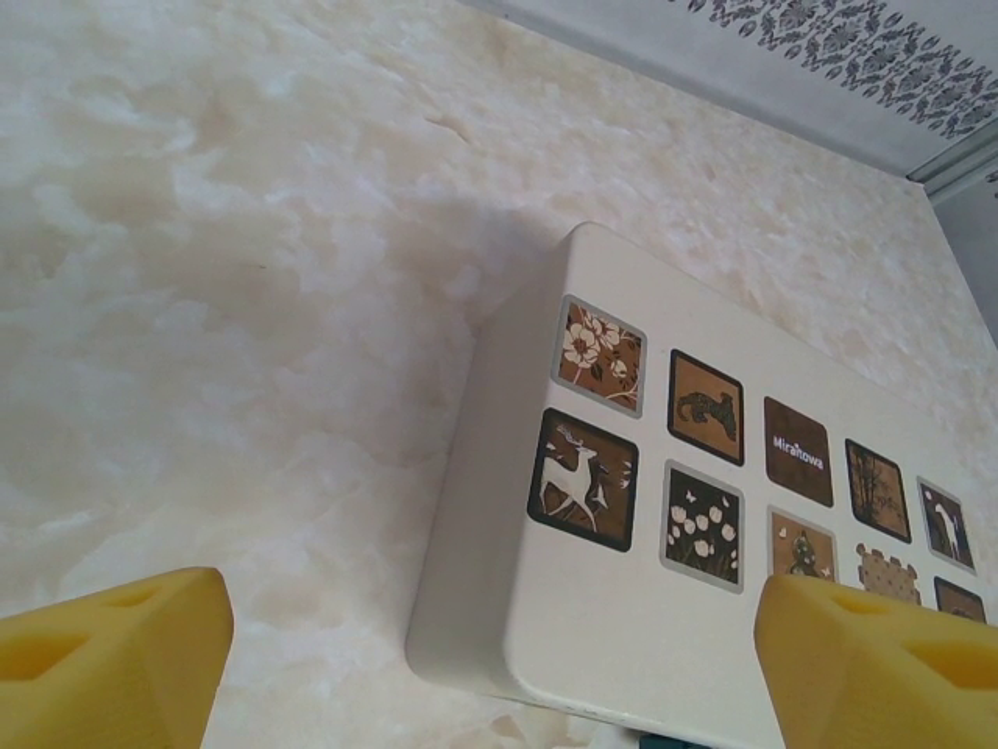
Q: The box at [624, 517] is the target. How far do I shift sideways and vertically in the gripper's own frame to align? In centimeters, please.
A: Move the gripper 4.3 cm right and 5.7 cm down.
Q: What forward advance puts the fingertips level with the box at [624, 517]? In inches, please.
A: About 3.6 in.
